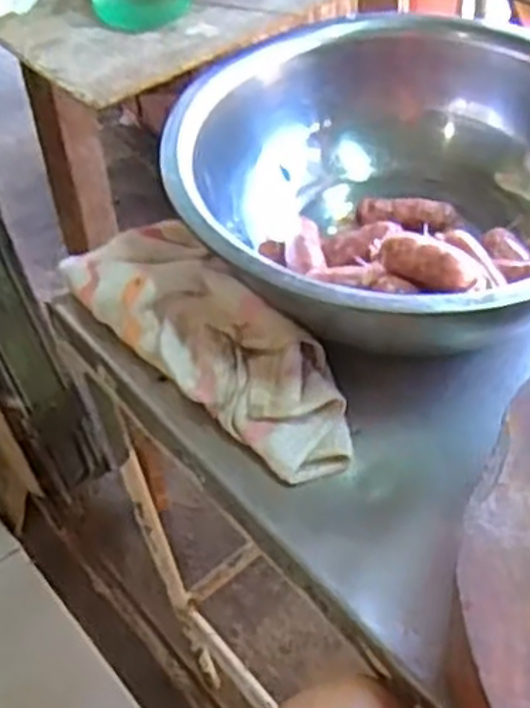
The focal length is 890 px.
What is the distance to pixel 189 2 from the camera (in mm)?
810

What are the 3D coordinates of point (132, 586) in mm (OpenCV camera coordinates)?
(-197, 349, 1355)

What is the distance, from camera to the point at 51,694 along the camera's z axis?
1.24 meters

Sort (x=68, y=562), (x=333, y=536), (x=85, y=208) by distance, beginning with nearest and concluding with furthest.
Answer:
1. (x=333, y=536)
2. (x=85, y=208)
3. (x=68, y=562)

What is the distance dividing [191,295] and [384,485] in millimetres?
209

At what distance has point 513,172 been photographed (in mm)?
728

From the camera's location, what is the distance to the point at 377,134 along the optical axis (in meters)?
0.77

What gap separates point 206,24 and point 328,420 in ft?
1.26

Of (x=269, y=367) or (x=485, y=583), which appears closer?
(x=485, y=583)

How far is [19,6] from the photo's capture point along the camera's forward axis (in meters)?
0.82

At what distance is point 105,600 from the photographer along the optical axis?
1.32m

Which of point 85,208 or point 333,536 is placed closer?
point 333,536

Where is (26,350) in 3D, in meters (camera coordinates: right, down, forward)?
(-0.329, -0.004, 1.271)

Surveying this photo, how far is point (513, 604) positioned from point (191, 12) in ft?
1.97

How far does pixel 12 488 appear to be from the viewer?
53.36 inches

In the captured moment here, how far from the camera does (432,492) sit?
61.2cm

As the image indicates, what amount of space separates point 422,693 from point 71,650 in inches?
33.27

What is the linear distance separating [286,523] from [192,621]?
56.1 cm

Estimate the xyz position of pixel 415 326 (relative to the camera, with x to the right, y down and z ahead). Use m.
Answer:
(0.115, -0.021, 0.675)

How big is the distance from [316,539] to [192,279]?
0.22 meters

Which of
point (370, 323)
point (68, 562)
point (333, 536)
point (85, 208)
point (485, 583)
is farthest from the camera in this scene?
point (68, 562)

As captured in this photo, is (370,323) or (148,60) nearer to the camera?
(370,323)

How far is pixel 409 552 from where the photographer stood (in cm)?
58.5
